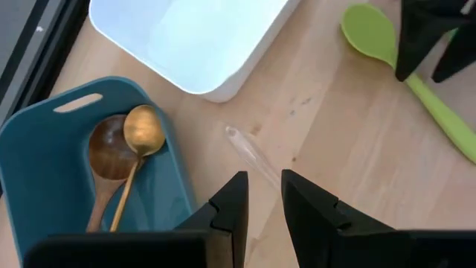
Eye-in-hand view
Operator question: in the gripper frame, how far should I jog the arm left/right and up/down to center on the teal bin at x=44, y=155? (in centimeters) To center the teal bin at x=44, y=155 on the tool axis, the gripper moves 20.1 cm left and 4.2 cm down.
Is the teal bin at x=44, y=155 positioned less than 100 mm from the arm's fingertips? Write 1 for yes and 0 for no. 0
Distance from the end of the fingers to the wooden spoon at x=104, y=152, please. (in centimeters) The wooden spoon at x=104, y=152 is 20.4 cm away.
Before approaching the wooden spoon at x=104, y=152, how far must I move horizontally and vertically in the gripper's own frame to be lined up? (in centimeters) Aligning the claw with the wooden spoon at x=104, y=152 in gripper coordinates takes 15.1 cm left and 4.5 cm down.
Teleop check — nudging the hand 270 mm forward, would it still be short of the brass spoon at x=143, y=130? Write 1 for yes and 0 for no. 0
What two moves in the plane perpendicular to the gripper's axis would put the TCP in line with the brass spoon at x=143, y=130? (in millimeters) The sideways and vertical offset from the gripper's axis to the brass spoon at x=143, y=130 is 109 mm left and 23 mm down.
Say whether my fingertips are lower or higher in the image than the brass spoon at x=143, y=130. In the image, the fingertips appear lower than the brass spoon at x=143, y=130.
